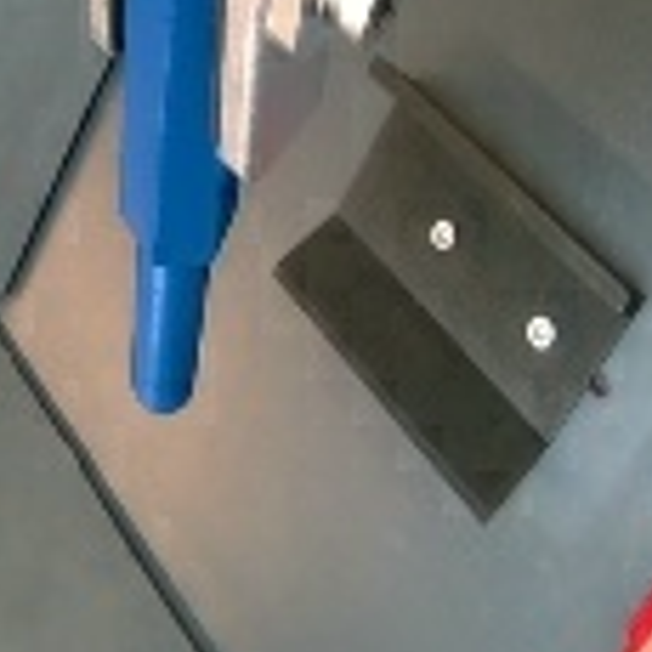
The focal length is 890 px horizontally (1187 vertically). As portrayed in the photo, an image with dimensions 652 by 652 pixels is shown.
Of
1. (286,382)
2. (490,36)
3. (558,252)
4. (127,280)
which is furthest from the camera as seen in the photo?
(127,280)

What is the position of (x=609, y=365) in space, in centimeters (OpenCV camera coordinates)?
(11.2, 1.1, 38.5)

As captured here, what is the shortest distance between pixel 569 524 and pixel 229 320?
171 millimetres

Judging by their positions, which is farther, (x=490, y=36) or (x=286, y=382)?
(x=286, y=382)

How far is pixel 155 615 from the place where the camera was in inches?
18.03

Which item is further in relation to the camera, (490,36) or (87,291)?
(87,291)

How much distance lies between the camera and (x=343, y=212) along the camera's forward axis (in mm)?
421

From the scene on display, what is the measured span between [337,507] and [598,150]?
0.542 feet

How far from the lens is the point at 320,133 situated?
0.433 m

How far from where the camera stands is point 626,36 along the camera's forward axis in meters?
0.381

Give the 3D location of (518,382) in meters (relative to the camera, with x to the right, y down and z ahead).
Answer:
(0.078, 0.017, 0.391)

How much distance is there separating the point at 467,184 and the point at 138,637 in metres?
0.234

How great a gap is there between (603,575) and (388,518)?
0.090 metres

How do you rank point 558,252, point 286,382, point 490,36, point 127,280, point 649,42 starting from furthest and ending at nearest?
point 127,280 > point 286,382 > point 490,36 > point 649,42 > point 558,252

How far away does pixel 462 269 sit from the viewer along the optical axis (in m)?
0.400

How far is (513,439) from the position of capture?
1.263ft

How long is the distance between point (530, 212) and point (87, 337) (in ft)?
0.838

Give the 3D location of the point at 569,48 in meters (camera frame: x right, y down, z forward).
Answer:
(0.100, -0.088, 0.389)

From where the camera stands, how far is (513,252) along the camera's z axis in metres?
0.391

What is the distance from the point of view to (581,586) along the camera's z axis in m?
0.390

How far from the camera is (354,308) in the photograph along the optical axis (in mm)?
398

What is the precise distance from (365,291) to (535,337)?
7.1cm

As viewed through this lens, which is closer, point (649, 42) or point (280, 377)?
point (649, 42)
